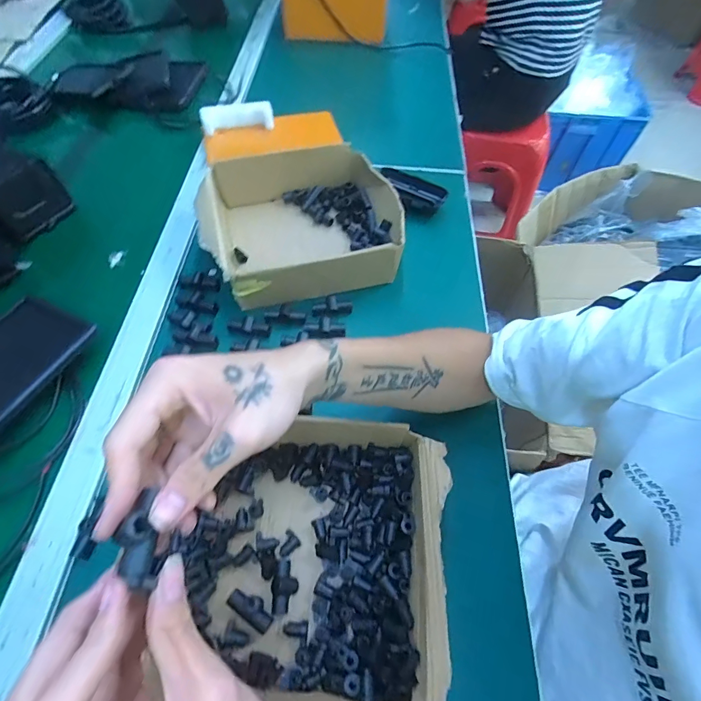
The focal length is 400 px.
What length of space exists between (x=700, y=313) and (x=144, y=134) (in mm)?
838

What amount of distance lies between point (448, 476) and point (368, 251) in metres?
0.257

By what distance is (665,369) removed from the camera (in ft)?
0.830

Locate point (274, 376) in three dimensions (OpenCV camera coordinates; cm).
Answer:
(-4.4, 1.5, 22.7)

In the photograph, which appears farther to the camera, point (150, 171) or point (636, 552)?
point (150, 171)

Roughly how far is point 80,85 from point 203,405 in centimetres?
87.3

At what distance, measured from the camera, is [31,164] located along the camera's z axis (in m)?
0.532

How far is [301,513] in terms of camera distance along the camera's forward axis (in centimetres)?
37.3

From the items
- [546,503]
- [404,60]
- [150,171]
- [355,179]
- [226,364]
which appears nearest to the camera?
[226,364]

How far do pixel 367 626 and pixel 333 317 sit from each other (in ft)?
1.009

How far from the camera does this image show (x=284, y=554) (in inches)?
13.74

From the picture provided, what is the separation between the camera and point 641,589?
291 mm

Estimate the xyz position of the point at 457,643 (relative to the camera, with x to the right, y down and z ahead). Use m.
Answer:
(0.096, 0.263, 0.357)

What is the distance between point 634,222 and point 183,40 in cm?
108.6

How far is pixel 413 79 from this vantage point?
2.889ft

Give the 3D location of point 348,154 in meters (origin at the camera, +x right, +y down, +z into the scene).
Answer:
(-0.003, -0.268, 0.542)

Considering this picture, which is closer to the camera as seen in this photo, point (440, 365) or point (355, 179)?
point (440, 365)

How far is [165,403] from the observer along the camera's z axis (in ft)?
0.677

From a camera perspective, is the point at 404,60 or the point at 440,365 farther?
the point at 404,60

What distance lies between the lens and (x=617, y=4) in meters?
1.927

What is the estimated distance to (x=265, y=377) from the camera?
224 millimetres

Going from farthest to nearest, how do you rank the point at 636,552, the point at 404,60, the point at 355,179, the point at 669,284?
the point at 404,60, the point at 355,179, the point at 636,552, the point at 669,284

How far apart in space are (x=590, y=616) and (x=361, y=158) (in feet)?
1.869
